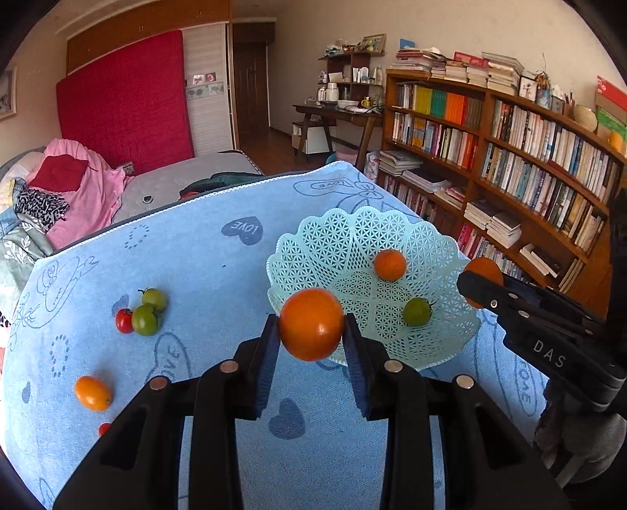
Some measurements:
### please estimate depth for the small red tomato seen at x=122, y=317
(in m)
It's 0.201 metres away.

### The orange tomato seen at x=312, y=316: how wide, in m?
About 0.031 metres across.

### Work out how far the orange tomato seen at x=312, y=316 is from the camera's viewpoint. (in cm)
The orange tomato seen at x=312, y=316 sits about 10.7 centimetres away.

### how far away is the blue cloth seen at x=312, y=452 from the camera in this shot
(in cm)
14.7 centimetres, roughly.

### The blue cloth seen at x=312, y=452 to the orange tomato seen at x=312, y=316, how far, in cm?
Just about 13.5 centimetres.

